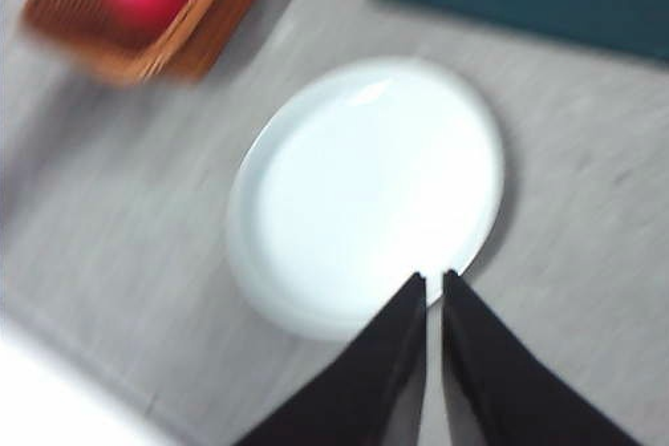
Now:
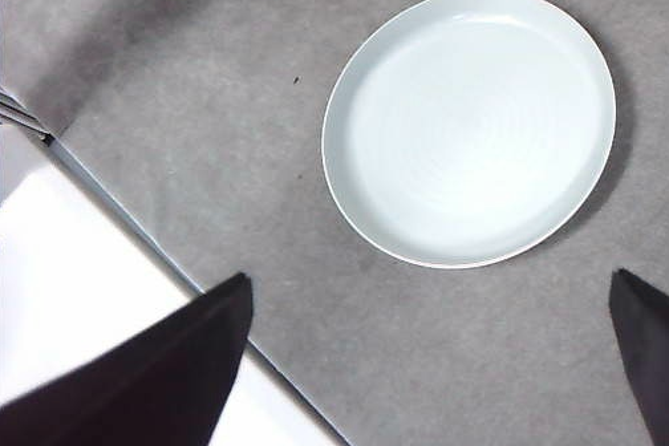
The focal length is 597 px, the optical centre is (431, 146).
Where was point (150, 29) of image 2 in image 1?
[56, 155]
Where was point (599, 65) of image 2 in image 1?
[480, 115]
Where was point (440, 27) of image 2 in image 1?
[333, 104]
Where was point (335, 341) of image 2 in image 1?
hidden
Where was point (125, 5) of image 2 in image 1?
[30, 136]
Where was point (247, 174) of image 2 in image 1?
[164, 279]
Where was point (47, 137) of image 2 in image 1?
out of view
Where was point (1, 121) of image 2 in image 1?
out of view
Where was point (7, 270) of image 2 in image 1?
out of view
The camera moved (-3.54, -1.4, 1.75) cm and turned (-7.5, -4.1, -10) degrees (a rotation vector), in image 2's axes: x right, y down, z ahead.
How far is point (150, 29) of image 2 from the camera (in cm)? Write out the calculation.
In image 1: (56, 155)
Lens distortion: small
Corrected for the turn = (56, 155) rotated by (7.5, 4.1, 10) degrees = (119, 18)
Disparity in x = 119 - 150 = -31 px
Pixels from centre = 119 - 431 = -312 px
Depth = (focal length · move right - pixels from centre · move ahead) / disparity = (597 · (-3.54) - (-312) · 1.75) / (-31) = (-2113.38 - (-546)) / (-31) = -1567.38 / (-31) = 50.6 cm
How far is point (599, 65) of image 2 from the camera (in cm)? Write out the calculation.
In image 1: (480, 115)
Lens distortion: small
Corrected for the turn = (480, 115) rotated by (7.5, 4.1, 10) degrees = (536, 48)
Disparity in x = 536 - 599 = -63 px
Pixels from centre = 536 - 431 = 105 px
Depth = (focal length · move right - pixels from centre · move ahead) / disparity = (597 · (-3.54) - 105 · 1.75) / (-63) = (-2113.38 - 183.75) / (-63) = -2297.13 / (-63) = 36.5 cm
